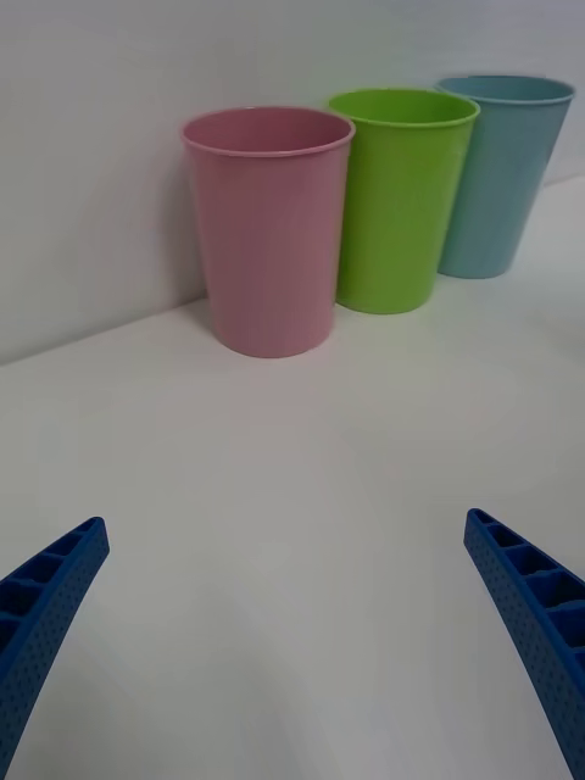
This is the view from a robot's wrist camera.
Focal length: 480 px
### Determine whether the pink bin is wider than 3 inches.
Yes.

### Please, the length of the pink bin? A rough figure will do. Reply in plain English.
Approximately 10 inches.

